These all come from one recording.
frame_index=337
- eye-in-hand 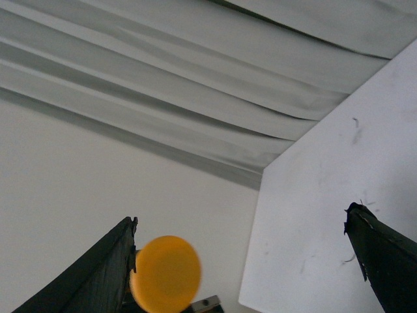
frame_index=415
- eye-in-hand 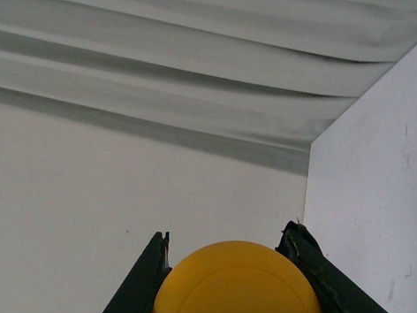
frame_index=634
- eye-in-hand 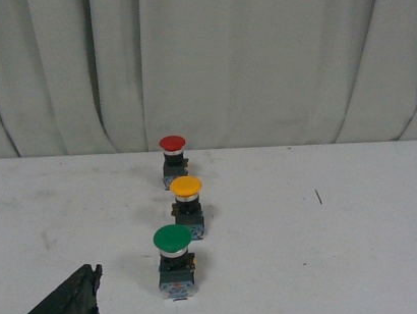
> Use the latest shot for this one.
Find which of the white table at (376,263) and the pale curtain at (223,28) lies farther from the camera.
The pale curtain.
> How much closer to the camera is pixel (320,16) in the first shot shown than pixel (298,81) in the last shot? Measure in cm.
23.7 cm.
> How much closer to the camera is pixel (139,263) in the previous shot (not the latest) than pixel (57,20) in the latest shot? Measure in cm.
49.0 cm.
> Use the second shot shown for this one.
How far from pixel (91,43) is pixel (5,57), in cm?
About 22.9 cm.
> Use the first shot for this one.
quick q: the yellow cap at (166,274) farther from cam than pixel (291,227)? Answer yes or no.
No.
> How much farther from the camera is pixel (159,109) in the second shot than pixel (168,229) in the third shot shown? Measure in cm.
44.7 cm.
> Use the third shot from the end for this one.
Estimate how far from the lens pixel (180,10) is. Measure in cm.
About 45.0 cm.
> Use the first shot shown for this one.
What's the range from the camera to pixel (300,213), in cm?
About 63.6 cm.
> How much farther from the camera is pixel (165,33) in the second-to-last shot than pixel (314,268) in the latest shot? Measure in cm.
10.8 cm.
